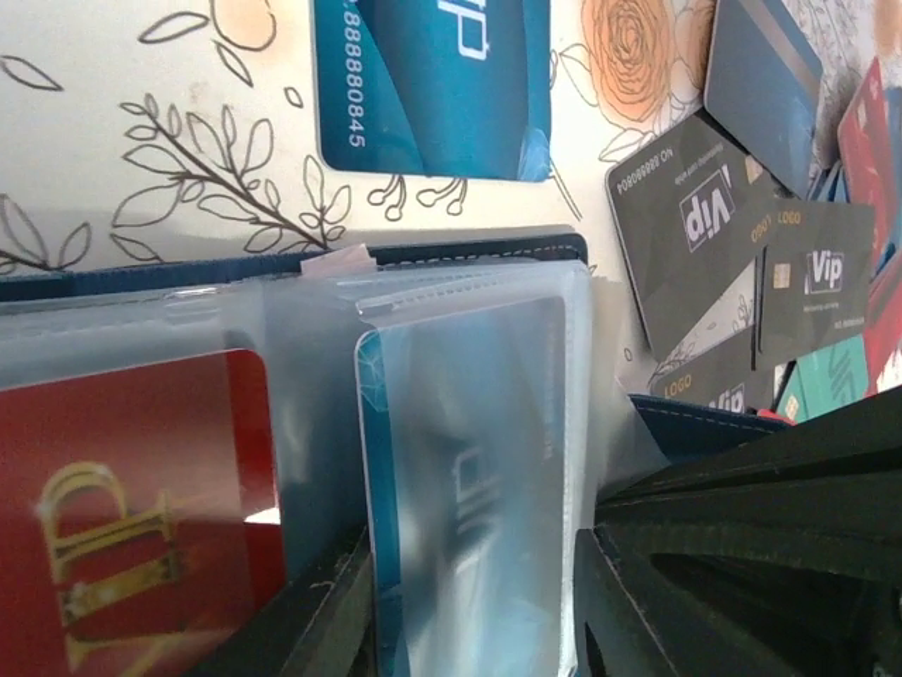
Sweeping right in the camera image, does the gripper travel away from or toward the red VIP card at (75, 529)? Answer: away from
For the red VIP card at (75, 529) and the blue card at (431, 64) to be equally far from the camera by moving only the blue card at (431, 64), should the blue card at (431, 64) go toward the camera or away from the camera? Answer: toward the camera
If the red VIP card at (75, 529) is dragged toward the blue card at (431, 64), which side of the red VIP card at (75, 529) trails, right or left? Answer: left
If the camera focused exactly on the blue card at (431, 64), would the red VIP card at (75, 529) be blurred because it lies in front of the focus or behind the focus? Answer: in front of the focus
